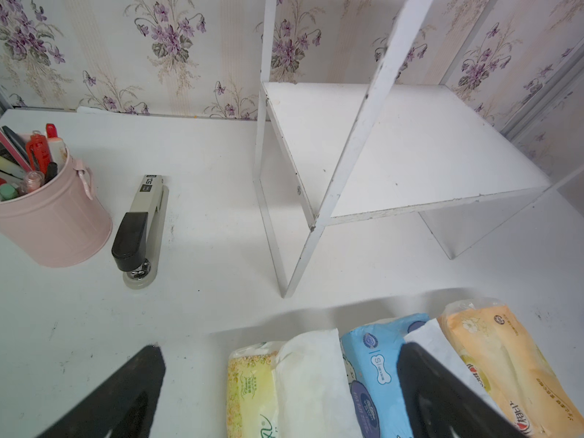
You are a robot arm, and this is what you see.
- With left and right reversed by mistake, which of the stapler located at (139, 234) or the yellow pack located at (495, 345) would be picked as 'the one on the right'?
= the stapler
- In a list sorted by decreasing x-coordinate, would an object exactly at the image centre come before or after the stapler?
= before
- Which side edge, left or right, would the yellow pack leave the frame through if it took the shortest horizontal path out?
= right
